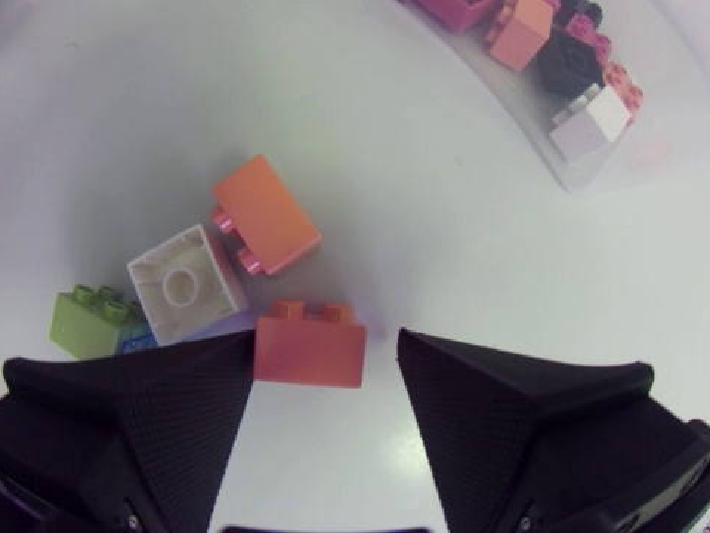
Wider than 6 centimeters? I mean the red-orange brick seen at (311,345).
no
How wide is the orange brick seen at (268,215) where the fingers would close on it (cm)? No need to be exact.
It measures about 2 centimeters.
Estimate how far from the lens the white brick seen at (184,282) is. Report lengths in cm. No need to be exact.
The depth is 10 centimeters.
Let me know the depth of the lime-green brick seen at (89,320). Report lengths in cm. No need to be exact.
That's 9 centimeters.
